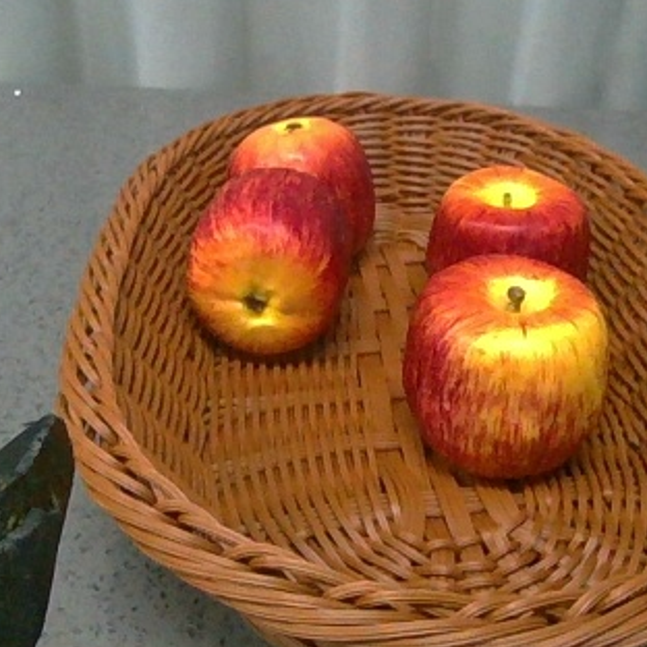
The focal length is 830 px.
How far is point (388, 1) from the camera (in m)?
0.633
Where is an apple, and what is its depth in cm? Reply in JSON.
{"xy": [504, 357], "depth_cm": 25.2}
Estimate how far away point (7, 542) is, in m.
0.081
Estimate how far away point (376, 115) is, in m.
0.452
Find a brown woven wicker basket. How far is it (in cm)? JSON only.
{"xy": [610, 583], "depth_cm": 18.0}
